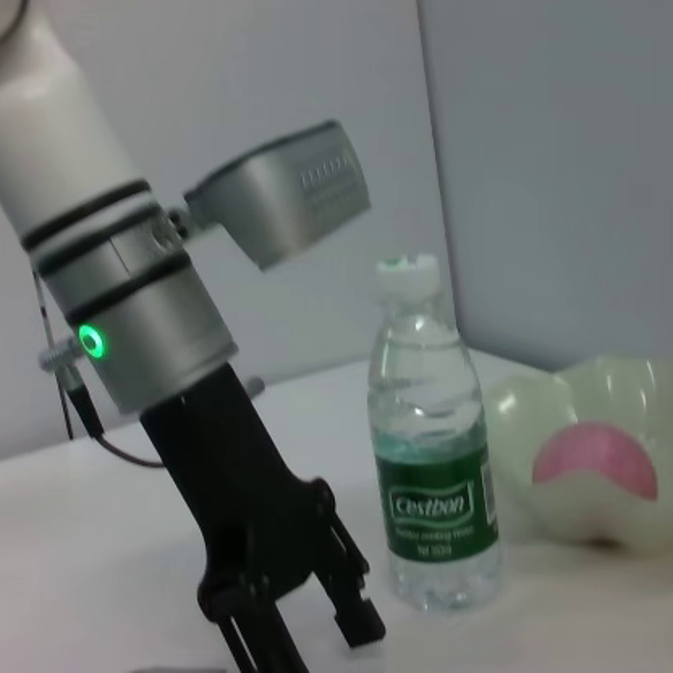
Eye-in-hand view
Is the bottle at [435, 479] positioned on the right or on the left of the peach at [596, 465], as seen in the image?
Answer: left
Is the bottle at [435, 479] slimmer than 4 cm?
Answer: no
